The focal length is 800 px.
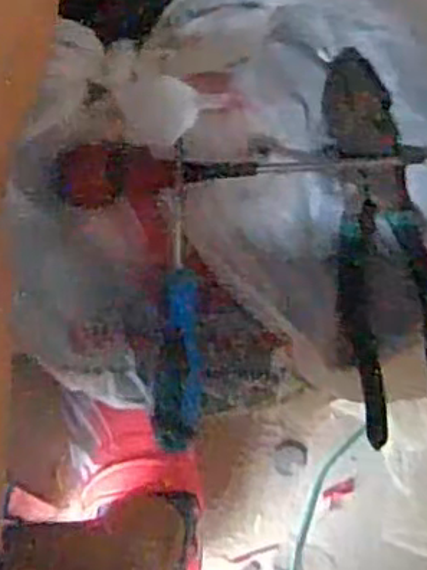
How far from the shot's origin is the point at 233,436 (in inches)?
27.68

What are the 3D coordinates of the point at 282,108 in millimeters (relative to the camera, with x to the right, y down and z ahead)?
(44, -113, 510)

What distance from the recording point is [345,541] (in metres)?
0.71

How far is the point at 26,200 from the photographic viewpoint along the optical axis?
1.618 ft

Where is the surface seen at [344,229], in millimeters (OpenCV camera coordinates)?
(81, -36, 517)

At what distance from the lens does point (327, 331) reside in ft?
1.70

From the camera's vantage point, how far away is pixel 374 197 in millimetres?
512

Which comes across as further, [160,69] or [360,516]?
[360,516]

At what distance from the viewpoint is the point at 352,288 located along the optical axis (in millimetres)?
518

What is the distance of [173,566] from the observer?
573 millimetres

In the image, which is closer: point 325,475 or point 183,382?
point 183,382

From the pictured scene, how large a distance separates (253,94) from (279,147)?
0.124 ft

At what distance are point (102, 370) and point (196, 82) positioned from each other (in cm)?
19.3

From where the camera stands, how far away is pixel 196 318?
516 millimetres

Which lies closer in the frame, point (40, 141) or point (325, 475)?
point (40, 141)

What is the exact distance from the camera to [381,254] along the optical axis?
51.5 cm

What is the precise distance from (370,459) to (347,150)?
0.29 metres

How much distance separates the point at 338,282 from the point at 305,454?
232 millimetres

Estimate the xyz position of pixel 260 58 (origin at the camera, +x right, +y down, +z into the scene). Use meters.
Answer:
(0.030, -0.144, 0.503)

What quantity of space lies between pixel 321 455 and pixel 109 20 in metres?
0.40

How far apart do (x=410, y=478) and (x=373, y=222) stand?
26.2cm
